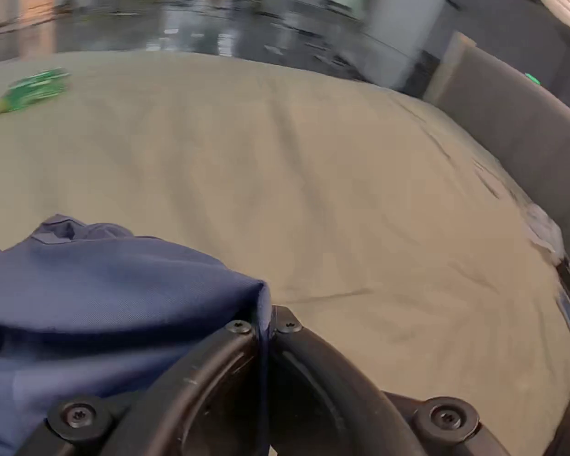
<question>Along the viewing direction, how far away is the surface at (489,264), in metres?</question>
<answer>0.369 metres</answer>
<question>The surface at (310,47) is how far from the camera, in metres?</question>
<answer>3.679 metres</answer>
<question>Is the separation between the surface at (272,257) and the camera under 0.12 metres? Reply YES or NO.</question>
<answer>NO</answer>
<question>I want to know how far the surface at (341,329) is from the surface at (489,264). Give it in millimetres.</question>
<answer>335 millimetres</answer>
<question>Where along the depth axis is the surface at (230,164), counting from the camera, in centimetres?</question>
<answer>33.6 centimetres</answer>
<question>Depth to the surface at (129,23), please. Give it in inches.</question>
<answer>110.2 inches</answer>
